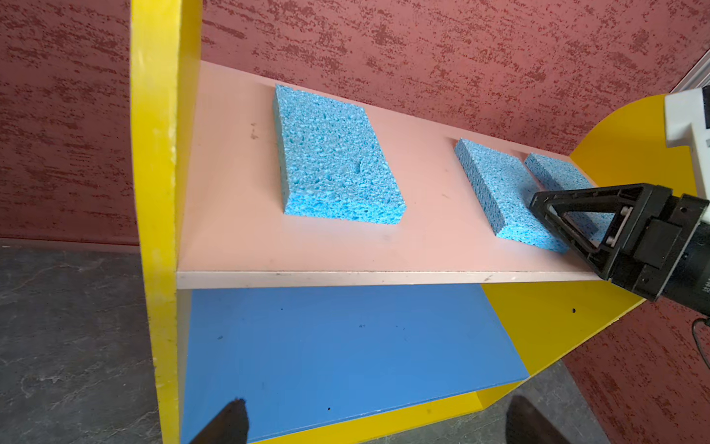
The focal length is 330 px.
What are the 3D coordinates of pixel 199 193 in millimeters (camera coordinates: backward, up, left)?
(-183, 14, 82)

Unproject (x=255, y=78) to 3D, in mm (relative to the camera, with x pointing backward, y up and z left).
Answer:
(-291, 115, 84)

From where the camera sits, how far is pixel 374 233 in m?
0.209

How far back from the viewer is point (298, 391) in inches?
15.24

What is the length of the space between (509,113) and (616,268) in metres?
0.434

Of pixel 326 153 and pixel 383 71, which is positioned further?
pixel 383 71

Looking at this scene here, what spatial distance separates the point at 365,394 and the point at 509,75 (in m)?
0.505

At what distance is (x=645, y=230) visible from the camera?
7.92 inches

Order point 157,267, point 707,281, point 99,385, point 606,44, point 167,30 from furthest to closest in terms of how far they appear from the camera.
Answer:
point 606,44, point 99,385, point 707,281, point 157,267, point 167,30

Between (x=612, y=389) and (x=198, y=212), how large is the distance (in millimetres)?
928

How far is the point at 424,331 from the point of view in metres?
0.503

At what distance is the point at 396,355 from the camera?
459mm

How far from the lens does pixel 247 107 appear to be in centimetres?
25.7

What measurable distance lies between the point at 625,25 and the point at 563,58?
105mm

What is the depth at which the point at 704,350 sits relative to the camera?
0.570 m

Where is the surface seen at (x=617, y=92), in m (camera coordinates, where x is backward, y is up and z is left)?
(-0.605, 0.233, -0.506)

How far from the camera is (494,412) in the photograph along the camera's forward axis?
2.005 feet

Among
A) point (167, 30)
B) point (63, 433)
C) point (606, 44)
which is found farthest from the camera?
point (606, 44)

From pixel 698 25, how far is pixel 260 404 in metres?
0.887

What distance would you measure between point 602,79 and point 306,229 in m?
0.664

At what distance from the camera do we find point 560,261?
26.8cm

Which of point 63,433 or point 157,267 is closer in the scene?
point 157,267

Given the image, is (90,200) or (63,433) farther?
(90,200)
